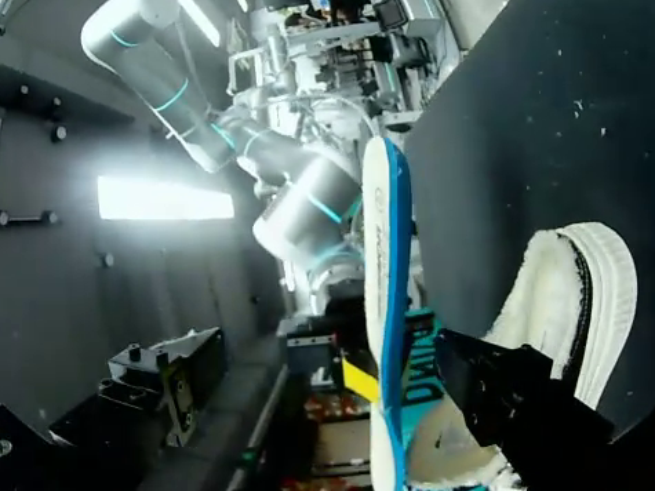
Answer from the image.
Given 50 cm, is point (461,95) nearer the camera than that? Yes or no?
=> yes
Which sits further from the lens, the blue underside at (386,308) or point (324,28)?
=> point (324,28)
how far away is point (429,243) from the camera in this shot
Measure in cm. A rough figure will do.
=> 58 cm
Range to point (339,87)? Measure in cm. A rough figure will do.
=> 359 cm
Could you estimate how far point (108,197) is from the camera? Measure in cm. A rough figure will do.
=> 158 cm
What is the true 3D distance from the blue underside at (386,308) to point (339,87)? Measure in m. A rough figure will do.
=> 4.11 m
